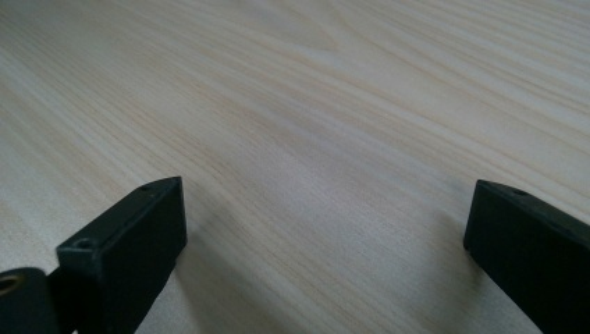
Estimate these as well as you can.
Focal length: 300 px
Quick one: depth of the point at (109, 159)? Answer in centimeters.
Its depth is about 11.4 centimeters.
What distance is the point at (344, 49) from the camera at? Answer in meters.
The depth is 0.140 meters.
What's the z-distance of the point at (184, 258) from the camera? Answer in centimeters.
About 9.8 centimeters from the camera.
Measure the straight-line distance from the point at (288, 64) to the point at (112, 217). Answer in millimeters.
99 millimeters or so.
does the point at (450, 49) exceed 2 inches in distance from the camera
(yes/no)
Yes
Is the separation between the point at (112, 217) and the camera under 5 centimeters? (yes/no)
No
